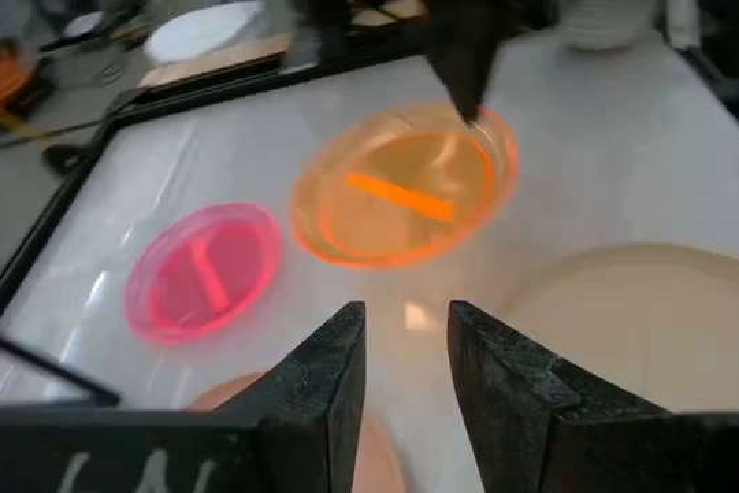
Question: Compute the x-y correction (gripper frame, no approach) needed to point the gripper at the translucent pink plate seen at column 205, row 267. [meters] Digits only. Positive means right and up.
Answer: [-0.167, -0.104]

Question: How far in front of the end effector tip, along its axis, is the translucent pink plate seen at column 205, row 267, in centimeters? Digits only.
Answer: 29.6

